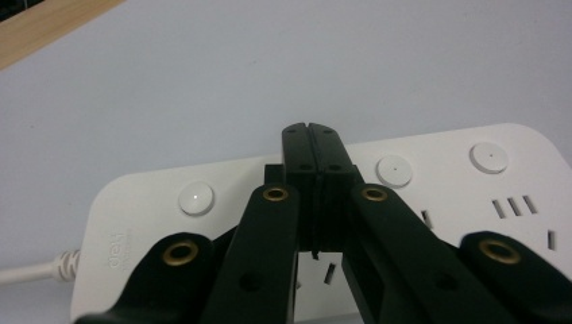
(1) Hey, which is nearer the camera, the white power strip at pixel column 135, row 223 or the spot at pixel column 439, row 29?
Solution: The white power strip at pixel column 135, row 223.
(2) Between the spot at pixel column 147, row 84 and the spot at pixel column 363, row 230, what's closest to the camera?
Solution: The spot at pixel column 363, row 230.
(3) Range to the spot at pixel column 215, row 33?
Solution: Approx. 226 mm.
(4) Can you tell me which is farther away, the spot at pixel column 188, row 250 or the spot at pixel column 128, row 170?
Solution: The spot at pixel column 128, row 170.
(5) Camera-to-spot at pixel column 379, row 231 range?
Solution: Approx. 62 mm.
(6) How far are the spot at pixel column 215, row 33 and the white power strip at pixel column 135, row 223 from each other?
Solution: Approx. 164 mm.
